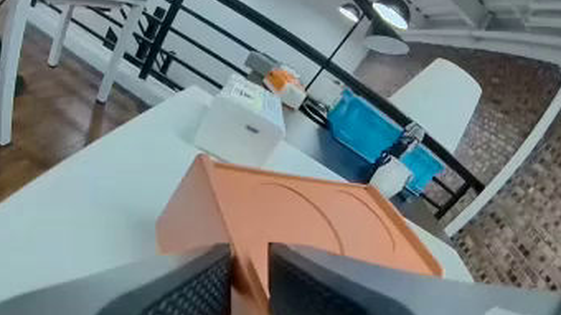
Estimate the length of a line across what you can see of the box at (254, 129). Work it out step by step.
Physical size ≈ 9.2 cm
Edges: (210, 107), (280, 142)
Size in pixels = sqrt((280 - 210)^2 + (142 - 107)^2) = 78 px
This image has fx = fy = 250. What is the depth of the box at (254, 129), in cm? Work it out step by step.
Depth = focal length * physical size / size in pixels = 250 * 9.2 / 78 = 29.5 cm
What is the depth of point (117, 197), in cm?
18.6
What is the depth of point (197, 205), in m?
0.142
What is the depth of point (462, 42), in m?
2.710
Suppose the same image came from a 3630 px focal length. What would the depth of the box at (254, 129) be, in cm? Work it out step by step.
Depth = focal length * physical size / size in pixels = 3630 * 9.2 / 78 = 428.2 cm
